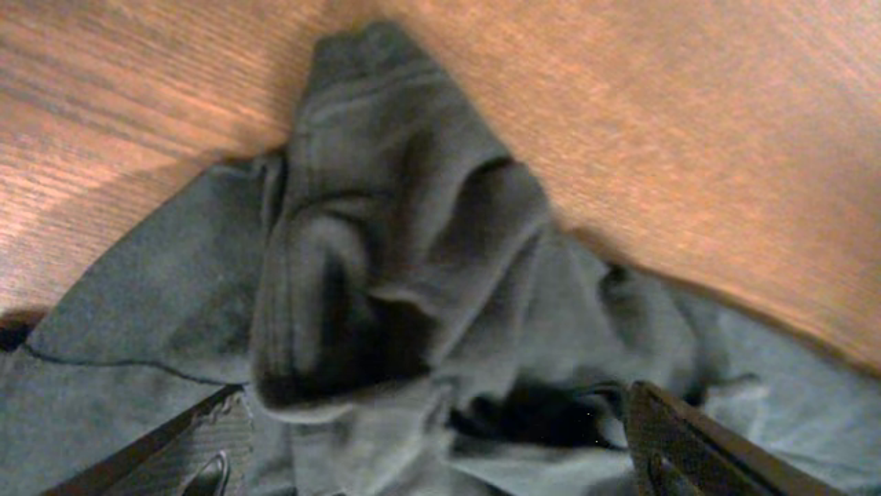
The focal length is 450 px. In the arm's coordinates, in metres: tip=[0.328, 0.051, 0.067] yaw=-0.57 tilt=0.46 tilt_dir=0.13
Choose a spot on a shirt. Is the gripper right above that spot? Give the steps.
Shirt: at (399, 277)
Spot straight below the gripper: (373, 317)
Error right in the picture ≈ 0.008 m
Error up in the picture ≈ 0.015 m
Picture right, in the arm's axes = (cos(yaw), sin(yaw)) = (cos(-0.57), sin(-0.57)) = (0.842, -0.540)
Picture up, in the arm's axes = (-sin(yaw), cos(yaw)) = (0.540, 0.842)
Move = error right × picture right + error up × picture up = 0.008 × (0.842, -0.540) + 0.015 × (0.540, 0.842) = (0.015, 0.008) m
New position = tip + move = (0.328, 0.051) + (0.015, 0.008) = (0.343, 0.059) m
Length of the move = √(0.015² + 0.008²) = 0.017 m
Lined up (within 0.02 m)? 0.017 < 0.02, so yes
